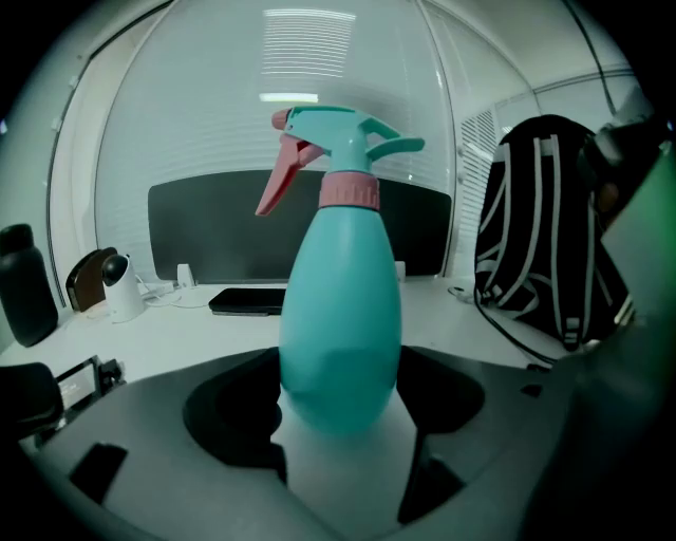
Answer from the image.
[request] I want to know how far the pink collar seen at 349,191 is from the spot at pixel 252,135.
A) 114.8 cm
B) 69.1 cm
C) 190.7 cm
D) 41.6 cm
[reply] D
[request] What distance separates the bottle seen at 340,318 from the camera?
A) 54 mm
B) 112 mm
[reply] A
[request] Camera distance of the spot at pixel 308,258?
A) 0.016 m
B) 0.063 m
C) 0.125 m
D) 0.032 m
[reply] B
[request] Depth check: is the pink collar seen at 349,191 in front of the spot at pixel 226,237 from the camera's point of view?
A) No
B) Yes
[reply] B
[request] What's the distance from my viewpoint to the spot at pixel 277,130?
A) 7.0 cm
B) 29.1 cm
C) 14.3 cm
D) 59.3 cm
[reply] B
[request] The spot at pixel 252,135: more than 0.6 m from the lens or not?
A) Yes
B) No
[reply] B
